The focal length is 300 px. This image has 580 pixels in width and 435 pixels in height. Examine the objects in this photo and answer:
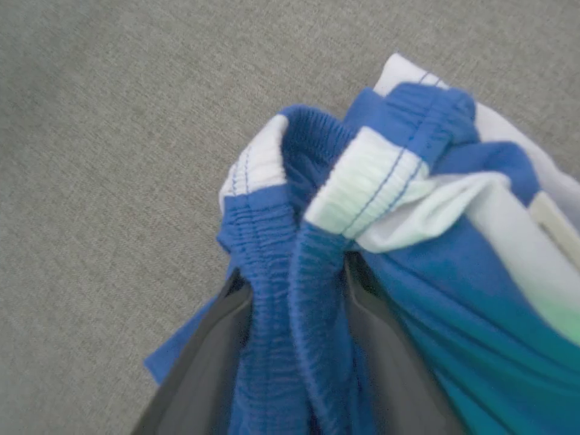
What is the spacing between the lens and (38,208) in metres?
0.137

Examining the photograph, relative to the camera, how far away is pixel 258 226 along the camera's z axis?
89 mm

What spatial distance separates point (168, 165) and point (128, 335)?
7.4cm

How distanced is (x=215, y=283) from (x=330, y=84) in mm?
93

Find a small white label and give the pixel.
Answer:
(577,253)

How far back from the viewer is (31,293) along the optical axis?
0.455 ft

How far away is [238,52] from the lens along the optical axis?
128 mm

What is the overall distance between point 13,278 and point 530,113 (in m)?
0.239

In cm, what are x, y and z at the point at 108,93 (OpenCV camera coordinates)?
(-8.1, -5.5, 13.4)

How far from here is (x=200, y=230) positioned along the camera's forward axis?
0.122 m

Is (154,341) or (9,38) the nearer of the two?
(154,341)

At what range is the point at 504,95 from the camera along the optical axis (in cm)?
11.5

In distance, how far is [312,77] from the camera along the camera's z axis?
123mm

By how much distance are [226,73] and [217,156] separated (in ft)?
0.119

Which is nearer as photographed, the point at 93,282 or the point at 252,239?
the point at 252,239

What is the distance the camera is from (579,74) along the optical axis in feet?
0.376

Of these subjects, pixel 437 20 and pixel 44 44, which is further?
pixel 44 44

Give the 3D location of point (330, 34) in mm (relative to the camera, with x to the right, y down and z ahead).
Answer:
(17, -78, 125)
